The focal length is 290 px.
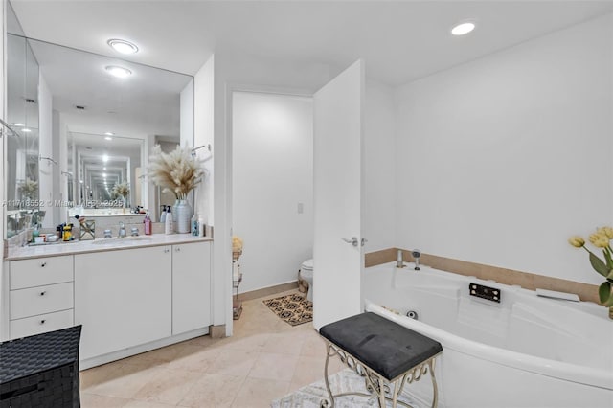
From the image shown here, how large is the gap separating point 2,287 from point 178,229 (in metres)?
1.17

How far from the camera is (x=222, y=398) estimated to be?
172 centimetres

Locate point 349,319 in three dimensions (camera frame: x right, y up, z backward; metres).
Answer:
(0.25, -0.67, -1.68)

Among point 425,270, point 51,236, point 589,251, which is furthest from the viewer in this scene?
point 425,270

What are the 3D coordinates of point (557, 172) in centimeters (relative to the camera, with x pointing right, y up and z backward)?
(174, 22, -201)

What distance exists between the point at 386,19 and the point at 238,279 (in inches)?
95.9

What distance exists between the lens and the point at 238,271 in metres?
2.92

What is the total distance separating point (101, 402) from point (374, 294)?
2010 mm

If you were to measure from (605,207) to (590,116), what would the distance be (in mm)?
591

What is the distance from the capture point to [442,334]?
150 cm

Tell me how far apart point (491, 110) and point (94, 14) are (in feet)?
9.38

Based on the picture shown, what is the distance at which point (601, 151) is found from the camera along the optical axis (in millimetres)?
1844

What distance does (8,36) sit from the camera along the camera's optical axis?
5.73ft

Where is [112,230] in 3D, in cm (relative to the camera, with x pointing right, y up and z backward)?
(-164, -22, -246)

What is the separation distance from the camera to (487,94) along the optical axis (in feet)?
7.71

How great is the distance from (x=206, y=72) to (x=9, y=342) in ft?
6.96

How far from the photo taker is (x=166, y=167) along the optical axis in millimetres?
2463

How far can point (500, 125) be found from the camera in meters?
2.28

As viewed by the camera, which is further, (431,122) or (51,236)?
(431,122)

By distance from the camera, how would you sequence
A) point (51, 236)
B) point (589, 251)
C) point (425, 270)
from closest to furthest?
point (589, 251) → point (51, 236) → point (425, 270)

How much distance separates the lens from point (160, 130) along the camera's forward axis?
105 inches

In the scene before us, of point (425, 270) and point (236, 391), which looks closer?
point (236, 391)
